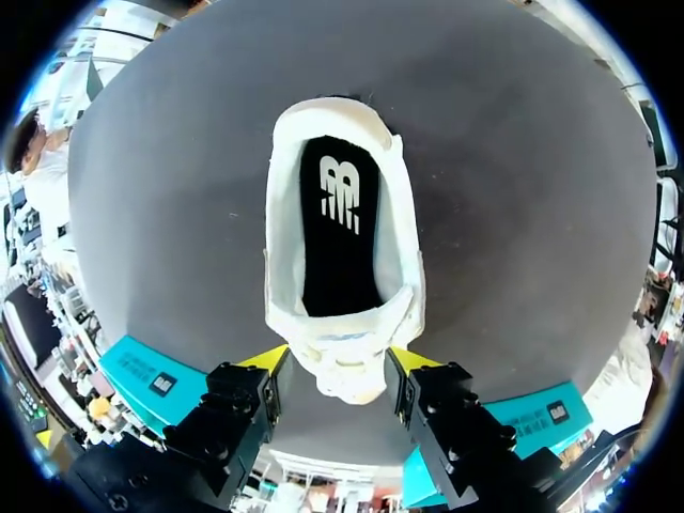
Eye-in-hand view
In this image, the depth of pixel column 375, row 73 is roughly 15.3 cm.
Seen from the camera, the black insole at column 336, row 235 lies at a depth of 17.4 cm.
The tongue at column 347, row 376 has a depth from the camera of 16.3 cm.
Between pixel column 457, row 211 and pixel column 341, row 119, the nearer to the camera turns out to be pixel column 341, row 119.
The image puts pixel column 325, row 408 at a depth of 31.9 cm.
Seen from the camera, pixel column 154, row 274 lies at a depth of 27.7 cm.
Pixel column 531, row 239 lies at roughly 18.2 cm from the camera.
From pixel column 531, row 239 to the tongue at column 347, row 376 it is 23.6 cm.
